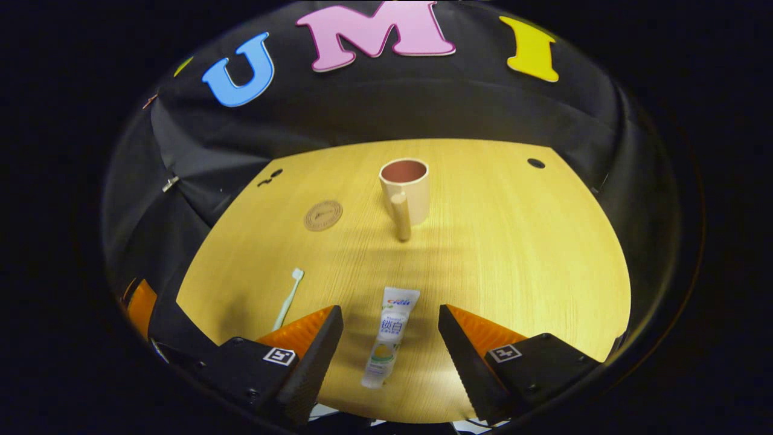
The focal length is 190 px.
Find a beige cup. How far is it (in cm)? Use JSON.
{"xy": [403, 174], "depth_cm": 33.1}
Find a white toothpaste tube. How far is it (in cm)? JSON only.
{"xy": [401, 299], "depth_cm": 22.8}
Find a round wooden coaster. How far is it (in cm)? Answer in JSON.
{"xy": [323, 215], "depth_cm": 39.7}
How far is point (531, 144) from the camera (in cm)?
45.8
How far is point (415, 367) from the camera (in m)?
0.172
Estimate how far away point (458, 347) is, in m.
0.091
